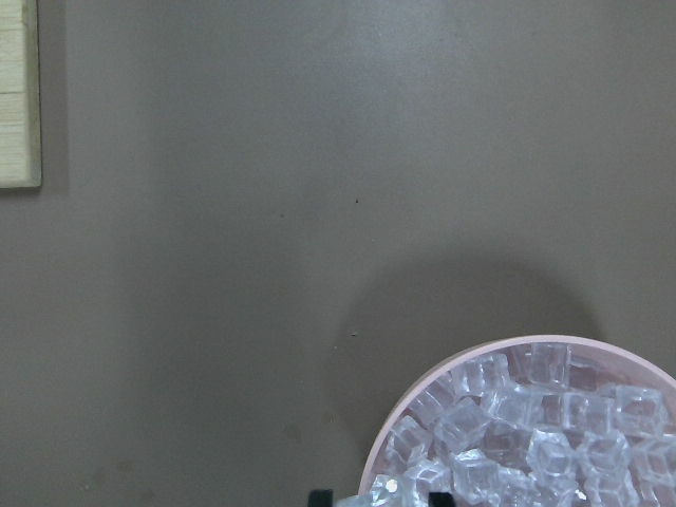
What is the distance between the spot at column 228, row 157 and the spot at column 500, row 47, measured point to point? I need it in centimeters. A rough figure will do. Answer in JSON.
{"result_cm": 21}
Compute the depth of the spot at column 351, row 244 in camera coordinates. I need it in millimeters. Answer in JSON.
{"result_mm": 352}
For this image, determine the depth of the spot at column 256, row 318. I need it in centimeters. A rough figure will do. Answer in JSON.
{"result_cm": 35}
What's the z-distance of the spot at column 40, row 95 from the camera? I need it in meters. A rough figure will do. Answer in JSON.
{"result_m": 0.36}
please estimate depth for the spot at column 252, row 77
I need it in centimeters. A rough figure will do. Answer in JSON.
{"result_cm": 36}
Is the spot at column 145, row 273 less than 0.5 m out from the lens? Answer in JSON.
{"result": true}
